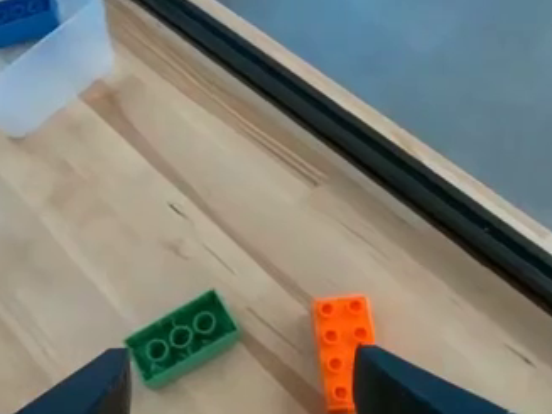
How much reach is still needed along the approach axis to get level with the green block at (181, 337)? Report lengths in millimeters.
203 millimeters
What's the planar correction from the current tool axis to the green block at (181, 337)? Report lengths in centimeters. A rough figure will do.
Left: 2 centimeters, then down: 10 centimeters
